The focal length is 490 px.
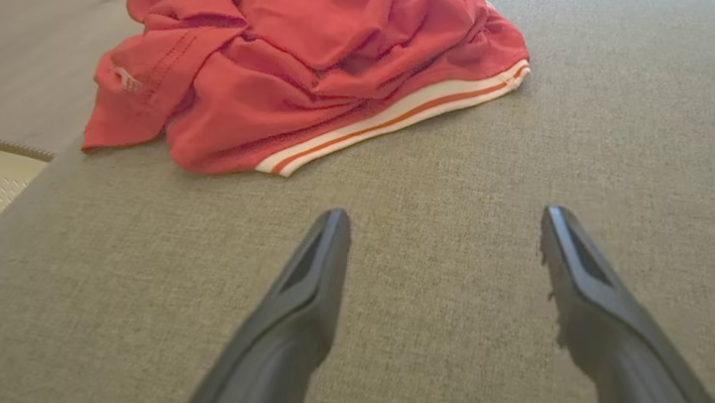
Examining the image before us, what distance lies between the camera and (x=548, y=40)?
0.927 feet

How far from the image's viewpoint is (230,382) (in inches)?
2.96

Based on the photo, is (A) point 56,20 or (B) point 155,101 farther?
(A) point 56,20

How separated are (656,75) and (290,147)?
8.14 inches

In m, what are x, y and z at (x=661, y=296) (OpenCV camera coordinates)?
(0.113, 0.037, 0.171)

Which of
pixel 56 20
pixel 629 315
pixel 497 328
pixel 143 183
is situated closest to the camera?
pixel 629 315

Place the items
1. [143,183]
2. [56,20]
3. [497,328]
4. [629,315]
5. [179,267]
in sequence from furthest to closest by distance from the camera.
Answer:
1. [56,20]
2. [143,183]
3. [179,267]
4. [497,328]
5. [629,315]

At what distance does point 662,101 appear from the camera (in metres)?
0.235

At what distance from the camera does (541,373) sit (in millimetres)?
163

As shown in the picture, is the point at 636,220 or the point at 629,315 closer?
the point at 629,315

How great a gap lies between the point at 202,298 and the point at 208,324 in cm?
1.0

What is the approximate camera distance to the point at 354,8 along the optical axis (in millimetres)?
240

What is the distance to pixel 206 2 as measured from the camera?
24.6 cm

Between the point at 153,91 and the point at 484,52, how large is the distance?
164mm

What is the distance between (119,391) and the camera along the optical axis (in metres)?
0.178

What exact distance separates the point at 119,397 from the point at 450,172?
0.145m

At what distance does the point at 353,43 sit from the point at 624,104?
0.473 ft

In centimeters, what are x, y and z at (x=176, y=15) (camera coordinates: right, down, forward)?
(-9.2, -9.5, 25.3)

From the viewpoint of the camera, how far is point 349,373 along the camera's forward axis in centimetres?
17.1

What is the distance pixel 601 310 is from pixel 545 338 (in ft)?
0.323

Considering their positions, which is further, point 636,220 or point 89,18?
point 89,18

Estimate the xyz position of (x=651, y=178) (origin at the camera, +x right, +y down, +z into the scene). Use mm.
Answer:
(132, -9, 203)

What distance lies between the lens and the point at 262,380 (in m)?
0.076
